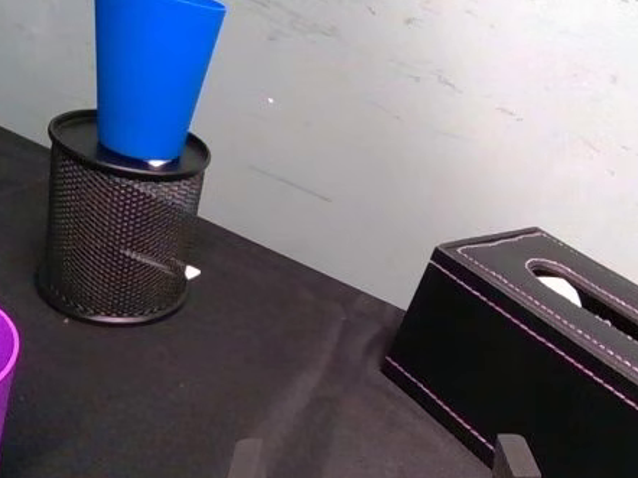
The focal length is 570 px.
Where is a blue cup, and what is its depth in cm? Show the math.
Position in the image: (158, 29)
Opposite edges: (97, 54), (200, 86)
Apparent size = √((200 - 97)² + (86 - 54)²) = 108 px
Real size ≈ 5.1 cm
Depth = focal length × real size / apparent size = 570 × 5.1 / 108 = 26.9 cm
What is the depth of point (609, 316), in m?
0.34
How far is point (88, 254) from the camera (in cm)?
30.5
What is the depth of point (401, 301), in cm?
75.5
